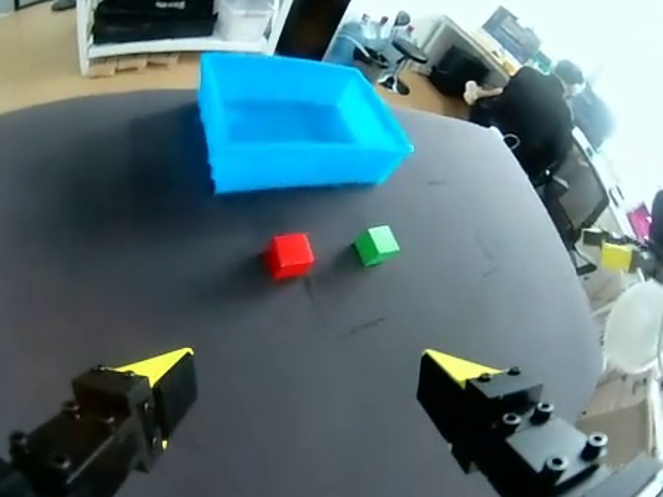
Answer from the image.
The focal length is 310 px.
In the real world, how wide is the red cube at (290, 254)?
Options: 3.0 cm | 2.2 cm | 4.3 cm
4.3 cm
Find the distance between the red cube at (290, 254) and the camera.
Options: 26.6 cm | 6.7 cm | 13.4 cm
26.6 cm
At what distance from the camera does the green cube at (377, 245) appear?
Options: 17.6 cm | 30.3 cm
30.3 cm
